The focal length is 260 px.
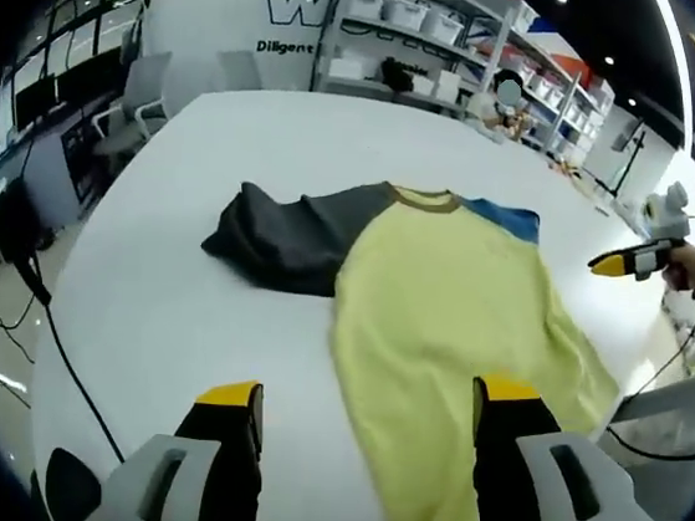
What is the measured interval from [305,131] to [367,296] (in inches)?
16.86

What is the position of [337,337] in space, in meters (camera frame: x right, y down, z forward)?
(-0.008, 0.060, 0.200)

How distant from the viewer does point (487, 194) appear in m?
0.47

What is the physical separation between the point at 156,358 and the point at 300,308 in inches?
5.15

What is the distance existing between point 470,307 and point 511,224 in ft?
0.74

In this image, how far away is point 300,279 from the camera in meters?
0.23

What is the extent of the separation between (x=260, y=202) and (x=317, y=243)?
0.244 feet

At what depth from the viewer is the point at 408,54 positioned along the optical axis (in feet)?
6.84

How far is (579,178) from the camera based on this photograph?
1.14 metres

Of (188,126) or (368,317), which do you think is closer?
(368,317)

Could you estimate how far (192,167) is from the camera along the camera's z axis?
348mm

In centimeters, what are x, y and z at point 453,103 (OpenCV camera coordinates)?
(92.9, -143.0, 194.5)

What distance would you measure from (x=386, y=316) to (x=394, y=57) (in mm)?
2874

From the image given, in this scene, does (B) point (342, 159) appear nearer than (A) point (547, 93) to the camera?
Yes

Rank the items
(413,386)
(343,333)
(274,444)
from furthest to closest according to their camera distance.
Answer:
(343,333)
(413,386)
(274,444)

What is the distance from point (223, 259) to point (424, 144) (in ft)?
1.85

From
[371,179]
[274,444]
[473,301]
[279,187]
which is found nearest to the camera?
[274,444]

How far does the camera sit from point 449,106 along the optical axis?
1.98m

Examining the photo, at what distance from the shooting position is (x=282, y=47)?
1.79 m

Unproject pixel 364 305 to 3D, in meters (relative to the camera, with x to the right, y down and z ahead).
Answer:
(0.015, 0.039, 0.227)

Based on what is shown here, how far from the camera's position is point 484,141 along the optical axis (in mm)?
885

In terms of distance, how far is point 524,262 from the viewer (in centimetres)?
31.8
